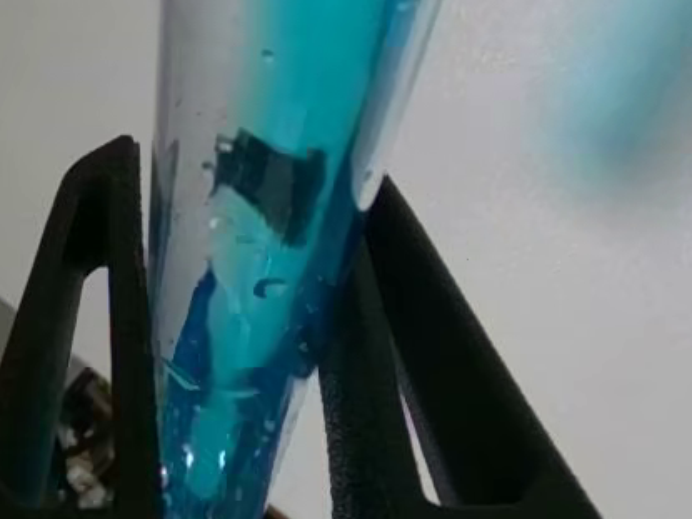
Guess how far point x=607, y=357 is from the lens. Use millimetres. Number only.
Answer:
248
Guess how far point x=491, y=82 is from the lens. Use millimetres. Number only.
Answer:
210
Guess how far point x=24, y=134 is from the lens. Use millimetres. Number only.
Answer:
346
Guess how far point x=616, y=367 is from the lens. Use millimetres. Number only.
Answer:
249
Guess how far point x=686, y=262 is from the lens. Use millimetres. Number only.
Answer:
214
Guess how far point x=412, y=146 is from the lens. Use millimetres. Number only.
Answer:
235
